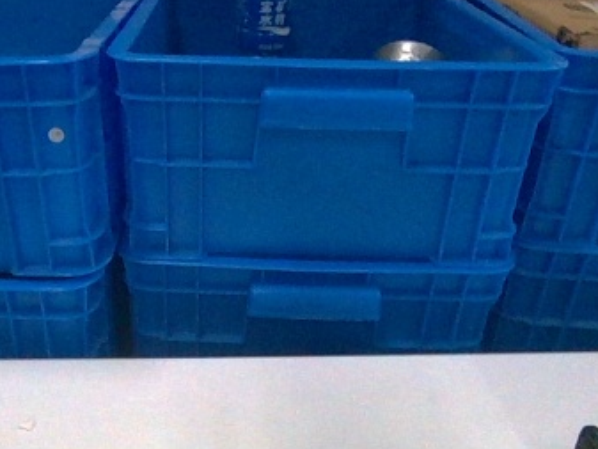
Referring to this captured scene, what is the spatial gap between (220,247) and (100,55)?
0.558 ft

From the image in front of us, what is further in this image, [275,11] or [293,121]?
[275,11]

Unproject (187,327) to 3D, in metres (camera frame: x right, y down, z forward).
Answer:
(-0.093, 0.086, 0.588)

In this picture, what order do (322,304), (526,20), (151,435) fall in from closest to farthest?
(151,435) → (322,304) → (526,20)

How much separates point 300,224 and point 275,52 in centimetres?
31.9

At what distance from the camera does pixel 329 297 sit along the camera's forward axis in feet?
1.857

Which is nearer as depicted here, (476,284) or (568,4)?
(476,284)

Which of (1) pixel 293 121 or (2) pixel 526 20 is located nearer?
(1) pixel 293 121

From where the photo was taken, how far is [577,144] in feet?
1.931

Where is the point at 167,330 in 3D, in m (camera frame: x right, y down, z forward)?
(-0.110, 0.089, 0.588)

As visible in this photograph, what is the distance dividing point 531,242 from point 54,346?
0.396 meters

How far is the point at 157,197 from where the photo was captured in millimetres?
536

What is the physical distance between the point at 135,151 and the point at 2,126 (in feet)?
0.320

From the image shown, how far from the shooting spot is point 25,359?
0.531 meters

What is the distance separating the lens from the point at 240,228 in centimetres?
55.4

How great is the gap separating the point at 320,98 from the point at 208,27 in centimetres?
42.4

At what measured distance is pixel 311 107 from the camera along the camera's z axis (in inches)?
19.58

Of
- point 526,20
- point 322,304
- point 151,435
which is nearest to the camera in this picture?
point 151,435

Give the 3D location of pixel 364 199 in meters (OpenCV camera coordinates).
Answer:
(0.048, -0.018, 0.551)

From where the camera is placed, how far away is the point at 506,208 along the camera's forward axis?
57.1 cm

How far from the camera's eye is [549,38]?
597 mm

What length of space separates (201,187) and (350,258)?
5.19 inches

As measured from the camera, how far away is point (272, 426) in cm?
47.1
